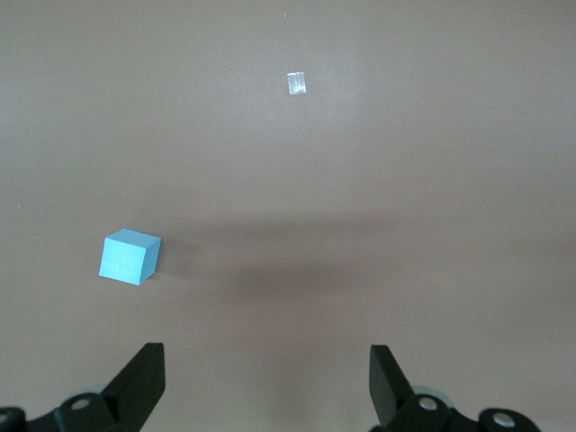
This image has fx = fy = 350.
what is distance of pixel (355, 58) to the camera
19.8 inches.
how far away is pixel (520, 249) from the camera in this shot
22.1 inches.
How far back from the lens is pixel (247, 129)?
20.7 inches.
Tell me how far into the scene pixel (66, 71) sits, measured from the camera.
20.0 inches.
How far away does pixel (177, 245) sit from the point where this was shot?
22.2 inches.
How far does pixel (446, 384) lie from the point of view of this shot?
24.2 inches.
